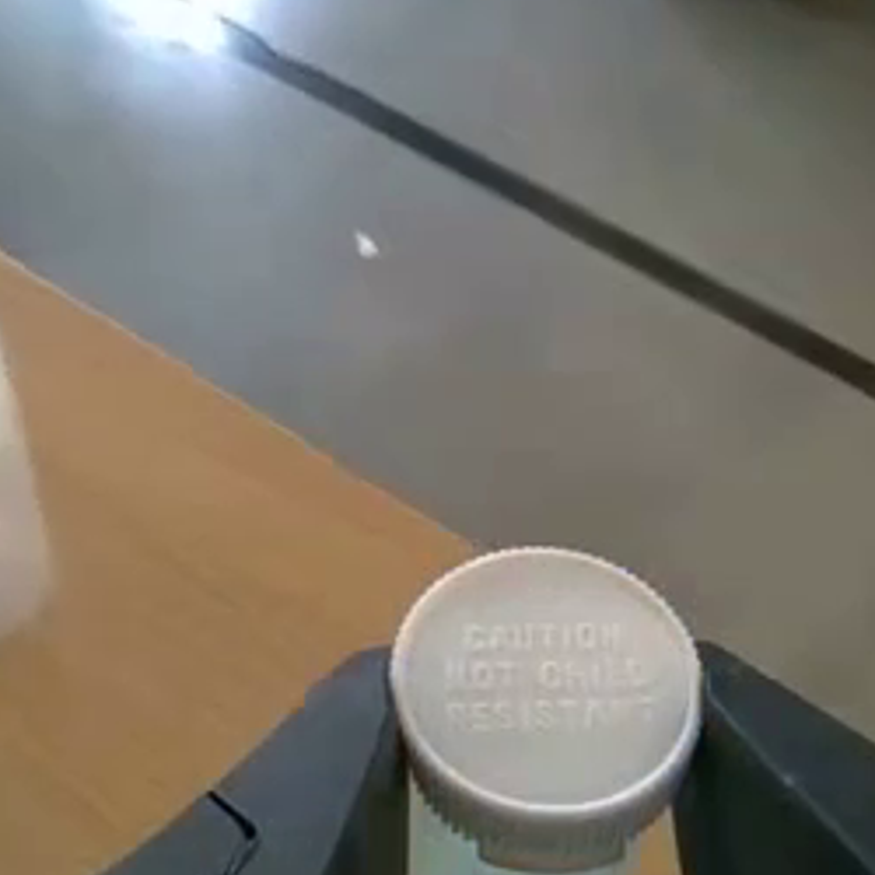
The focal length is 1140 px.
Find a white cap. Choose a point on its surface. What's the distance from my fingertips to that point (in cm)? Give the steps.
Where the fingertips would meet: at (550, 692), depth ≈ 10.9 cm
White cap: at (544, 652), depth ≈ 9.7 cm
Forward = object depth − fingertip depth = 9.7 − 10.9 = -1.2 cm
Right of the fingertips ≈ -0.2 cm
Down from the fingertips ≈ -0.5 cm
Straight-line distance = √(forward² + right² + down²) = √((-1.2)² + (-0.2)² + (-0.5)²) = 1.3 cm
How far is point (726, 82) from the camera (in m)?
2.12
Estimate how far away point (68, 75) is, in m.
1.85
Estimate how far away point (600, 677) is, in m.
0.10
